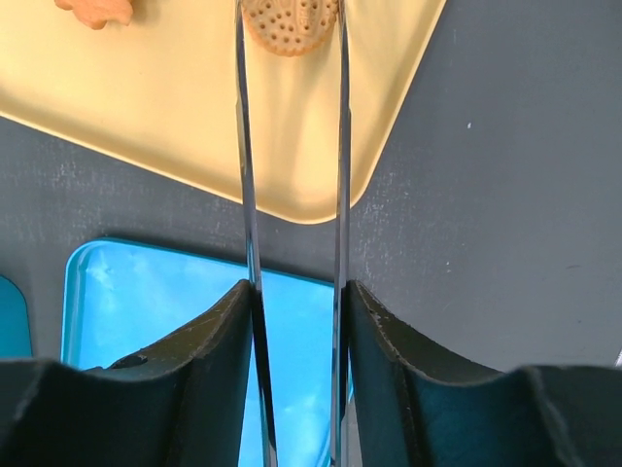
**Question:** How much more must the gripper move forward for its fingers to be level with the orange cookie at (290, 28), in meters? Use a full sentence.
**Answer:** Measured along the approach axis, the fingertips are short of the orange cookie at (290, 28) by 0.120 m.

